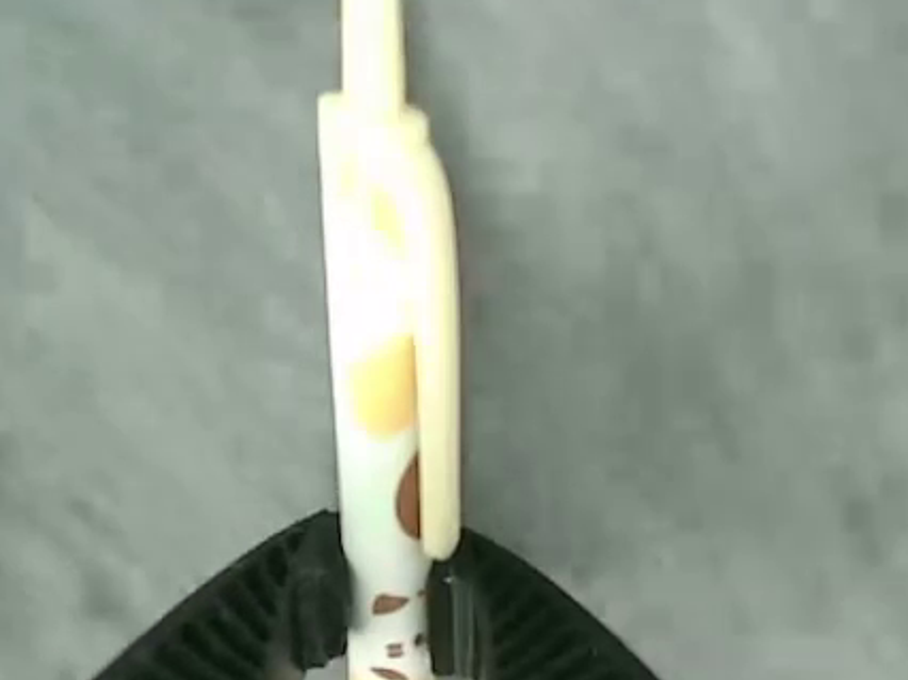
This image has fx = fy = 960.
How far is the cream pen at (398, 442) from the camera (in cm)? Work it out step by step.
True size: about 1.4 cm
Endpoints: (338, 446), (459, 439)
Apparent size = sqrt((459 - 338)^2 + (446 - 439)^2) = 121 px
Distance from the camera = focal length * true size / apparent size = 960 * 1.4 / 121 = 11.1 cm
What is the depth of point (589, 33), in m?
0.096
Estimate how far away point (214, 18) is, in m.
0.096
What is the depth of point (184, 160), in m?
0.102
